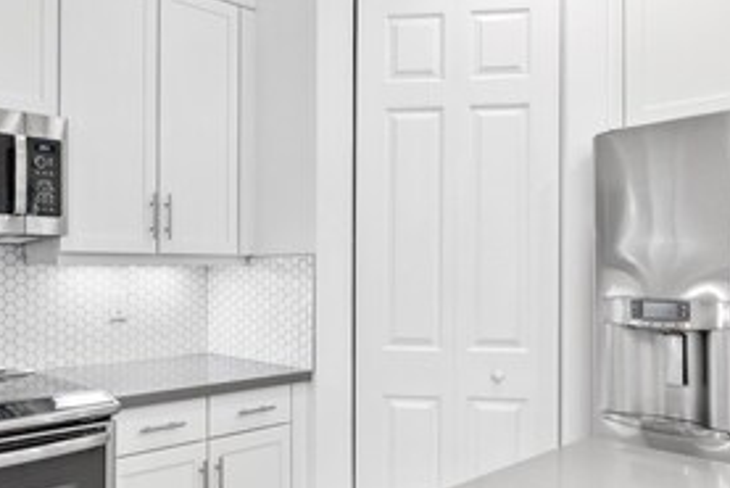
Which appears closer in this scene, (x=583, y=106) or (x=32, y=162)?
(x=32, y=162)

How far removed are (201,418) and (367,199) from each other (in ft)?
3.42

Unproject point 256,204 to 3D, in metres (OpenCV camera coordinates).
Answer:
(-0.46, -0.16, 3.10)

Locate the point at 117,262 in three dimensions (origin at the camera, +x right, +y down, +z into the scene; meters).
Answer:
(-0.91, 0.07, 2.61)

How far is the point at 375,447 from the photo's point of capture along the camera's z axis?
9.49 ft

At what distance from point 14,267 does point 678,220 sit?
2157 mm

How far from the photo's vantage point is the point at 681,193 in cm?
241

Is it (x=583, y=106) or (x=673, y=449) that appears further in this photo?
(x=583, y=106)

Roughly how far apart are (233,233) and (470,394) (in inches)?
43.2

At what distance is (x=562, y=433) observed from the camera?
2845 millimetres

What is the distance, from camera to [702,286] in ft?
7.71

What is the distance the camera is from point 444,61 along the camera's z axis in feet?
9.69

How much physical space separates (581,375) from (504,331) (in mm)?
290

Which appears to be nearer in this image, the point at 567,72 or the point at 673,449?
the point at 673,449

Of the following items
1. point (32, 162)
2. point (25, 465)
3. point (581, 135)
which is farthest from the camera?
point (581, 135)

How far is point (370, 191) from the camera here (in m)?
2.94

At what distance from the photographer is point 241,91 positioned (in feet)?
10.2

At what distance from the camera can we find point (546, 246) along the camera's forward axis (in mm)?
2884

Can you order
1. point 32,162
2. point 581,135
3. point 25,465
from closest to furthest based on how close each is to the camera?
point 25,465 < point 32,162 < point 581,135

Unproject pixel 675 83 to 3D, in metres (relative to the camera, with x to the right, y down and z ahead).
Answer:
(0.94, -0.50, 2.70)

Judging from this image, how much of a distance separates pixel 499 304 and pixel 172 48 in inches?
61.1

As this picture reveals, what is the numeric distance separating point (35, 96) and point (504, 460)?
210 cm

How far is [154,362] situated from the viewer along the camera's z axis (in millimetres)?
3003
